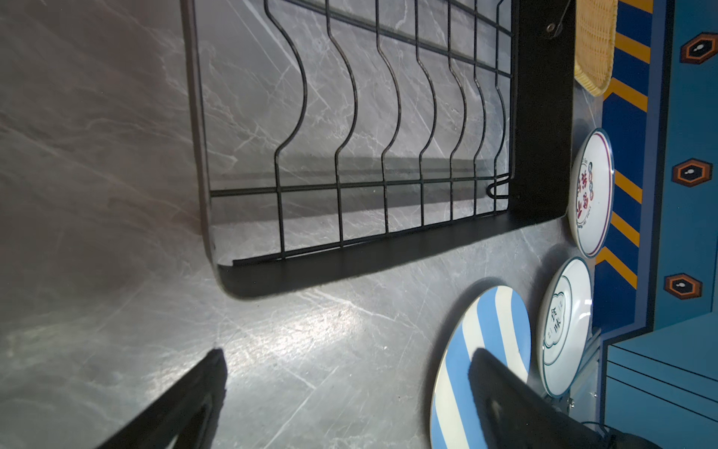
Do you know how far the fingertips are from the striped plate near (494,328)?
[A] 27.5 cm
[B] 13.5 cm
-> [A]
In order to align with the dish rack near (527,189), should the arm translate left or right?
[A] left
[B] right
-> [B]
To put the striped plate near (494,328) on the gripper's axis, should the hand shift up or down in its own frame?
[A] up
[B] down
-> [B]
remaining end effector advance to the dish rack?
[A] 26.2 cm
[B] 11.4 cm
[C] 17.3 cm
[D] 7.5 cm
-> [C]
